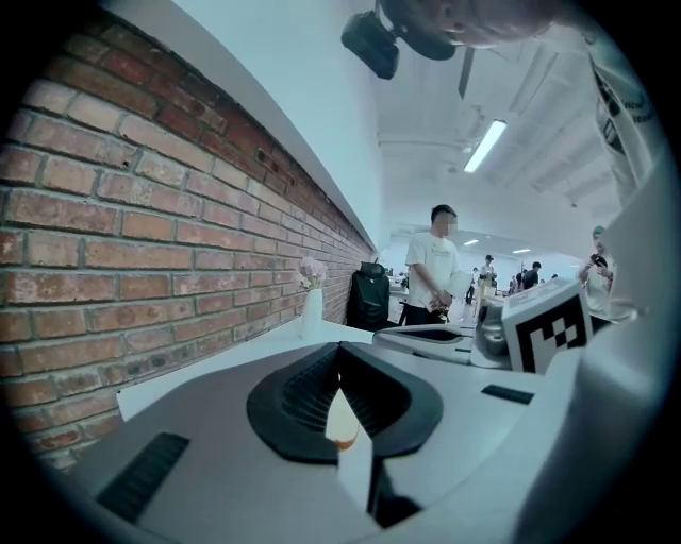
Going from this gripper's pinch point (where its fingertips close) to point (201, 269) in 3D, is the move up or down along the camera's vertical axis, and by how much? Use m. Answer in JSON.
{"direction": "up", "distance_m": 0.052}

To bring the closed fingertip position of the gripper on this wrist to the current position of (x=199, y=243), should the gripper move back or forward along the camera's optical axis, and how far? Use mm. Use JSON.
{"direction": "forward", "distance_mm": 191}

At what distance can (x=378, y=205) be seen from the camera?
2184mm

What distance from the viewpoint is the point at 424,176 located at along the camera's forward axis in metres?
2.859

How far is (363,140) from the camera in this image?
1061 mm

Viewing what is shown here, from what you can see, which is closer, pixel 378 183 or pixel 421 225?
pixel 378 183

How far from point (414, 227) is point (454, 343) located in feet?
12.178

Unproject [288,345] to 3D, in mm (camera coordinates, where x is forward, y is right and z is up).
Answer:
(505, -178, -267)

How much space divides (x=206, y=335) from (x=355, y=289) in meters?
1.503

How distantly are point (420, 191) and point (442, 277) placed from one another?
2.712 m

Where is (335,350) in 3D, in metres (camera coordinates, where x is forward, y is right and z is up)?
(0.099, -0.003, -0.054)

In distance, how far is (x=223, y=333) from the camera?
1.262 ft

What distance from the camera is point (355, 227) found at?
150.5 centimetres

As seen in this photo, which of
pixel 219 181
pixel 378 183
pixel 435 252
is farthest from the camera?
pixel 378 183

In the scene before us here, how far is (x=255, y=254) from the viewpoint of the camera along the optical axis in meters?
0.483

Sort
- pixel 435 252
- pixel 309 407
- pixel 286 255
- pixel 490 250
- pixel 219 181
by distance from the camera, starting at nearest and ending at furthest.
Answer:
pixel 309 407, pixel 219 181, pixel 286 255, pixel 435 252, pixel 490 250

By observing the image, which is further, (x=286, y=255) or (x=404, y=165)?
(x=404, y=165)

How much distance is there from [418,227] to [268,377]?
382.1 cm

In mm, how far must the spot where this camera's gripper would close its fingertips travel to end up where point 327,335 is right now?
574

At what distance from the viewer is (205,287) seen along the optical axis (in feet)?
1.076

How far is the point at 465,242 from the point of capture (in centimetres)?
400.5

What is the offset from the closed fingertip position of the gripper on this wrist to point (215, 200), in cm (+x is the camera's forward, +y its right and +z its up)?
(20.8, -31.7, 22.3)

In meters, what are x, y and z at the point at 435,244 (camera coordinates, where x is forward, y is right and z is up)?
(1.162, 0.757, 0.190)

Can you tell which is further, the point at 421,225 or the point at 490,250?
the point at 490,250

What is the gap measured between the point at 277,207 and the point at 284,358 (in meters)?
0.570

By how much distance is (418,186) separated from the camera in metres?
2.989

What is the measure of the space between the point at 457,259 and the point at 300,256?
122.9 cm
